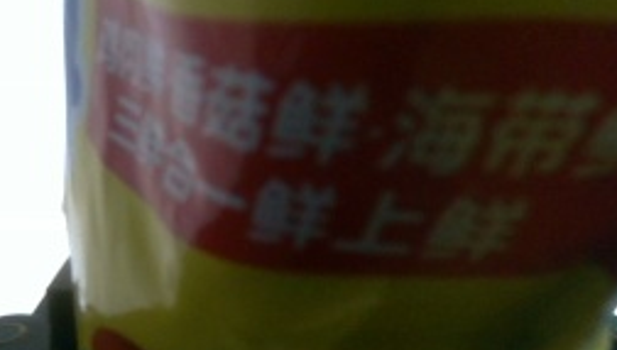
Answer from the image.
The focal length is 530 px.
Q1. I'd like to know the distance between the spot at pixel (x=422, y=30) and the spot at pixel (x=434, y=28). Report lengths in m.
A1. 0.001 meters

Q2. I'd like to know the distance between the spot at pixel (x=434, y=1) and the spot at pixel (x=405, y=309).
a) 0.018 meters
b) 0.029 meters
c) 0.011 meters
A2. b

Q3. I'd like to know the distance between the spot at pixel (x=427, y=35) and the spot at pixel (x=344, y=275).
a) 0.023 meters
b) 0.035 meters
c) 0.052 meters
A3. a

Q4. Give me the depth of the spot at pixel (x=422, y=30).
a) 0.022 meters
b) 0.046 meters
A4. b

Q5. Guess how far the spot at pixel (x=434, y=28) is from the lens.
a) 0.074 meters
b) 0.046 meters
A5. b

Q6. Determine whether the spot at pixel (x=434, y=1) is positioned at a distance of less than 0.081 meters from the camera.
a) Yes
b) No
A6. a

